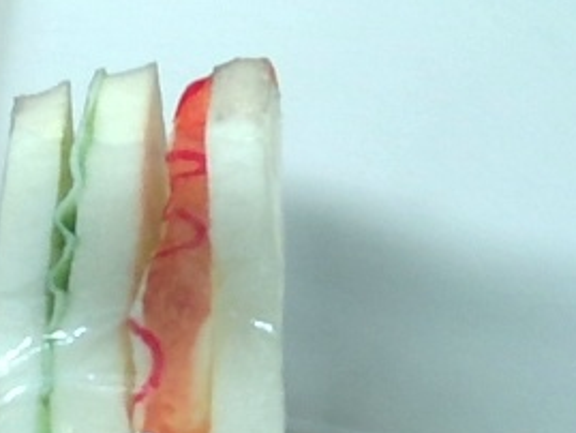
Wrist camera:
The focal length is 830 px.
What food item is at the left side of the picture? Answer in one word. Sandwich
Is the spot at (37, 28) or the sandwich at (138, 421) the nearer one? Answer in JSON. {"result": "sandwich at (138, 421)"}
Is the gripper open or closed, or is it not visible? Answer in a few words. The gripper isn't visible.
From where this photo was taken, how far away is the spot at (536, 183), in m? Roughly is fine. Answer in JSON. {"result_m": 0.36}
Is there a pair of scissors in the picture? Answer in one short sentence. No, there are no scissors in the picture.
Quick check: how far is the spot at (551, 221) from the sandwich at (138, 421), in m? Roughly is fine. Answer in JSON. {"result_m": 0.28}
